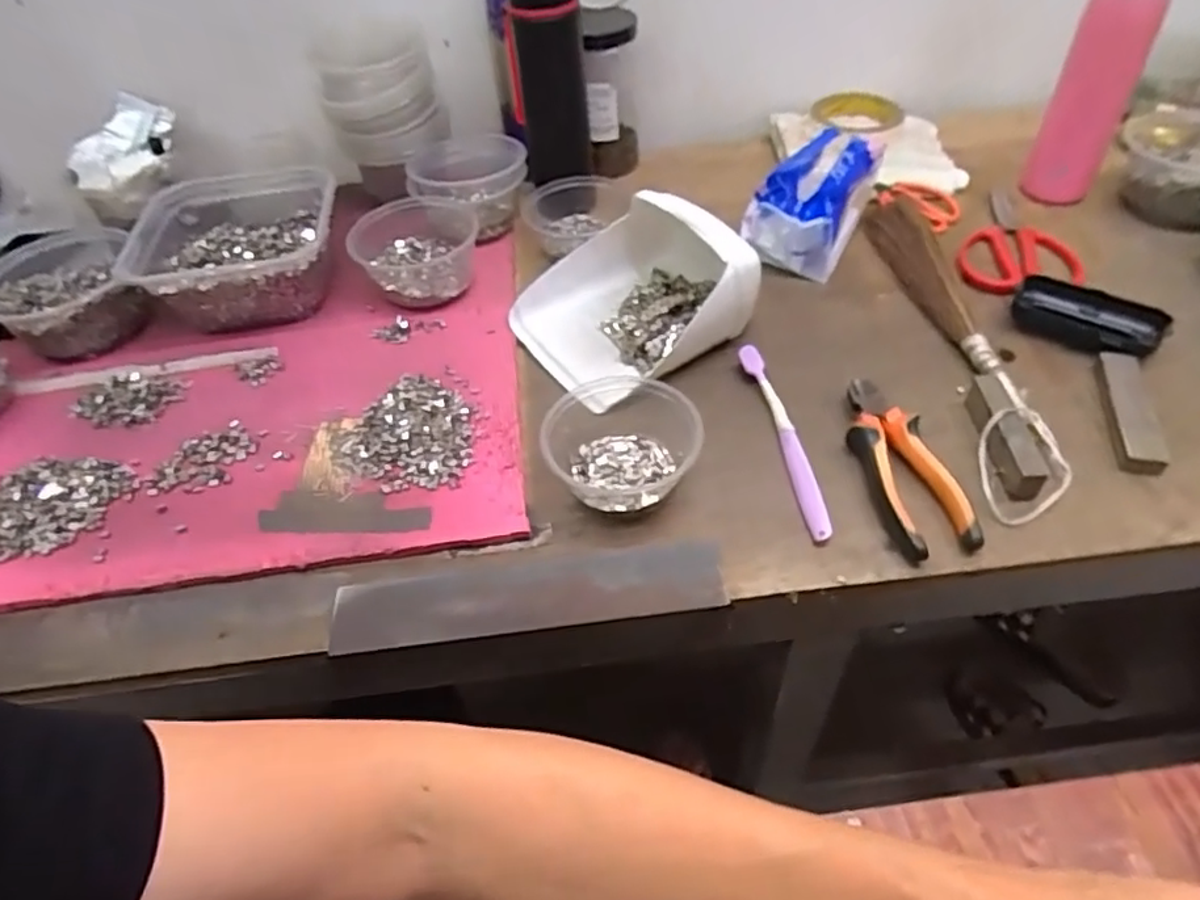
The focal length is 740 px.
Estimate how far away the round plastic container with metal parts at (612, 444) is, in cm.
52.9
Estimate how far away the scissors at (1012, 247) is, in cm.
68.4
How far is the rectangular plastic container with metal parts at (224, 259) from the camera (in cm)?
68.6
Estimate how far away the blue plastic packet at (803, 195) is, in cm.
69.4
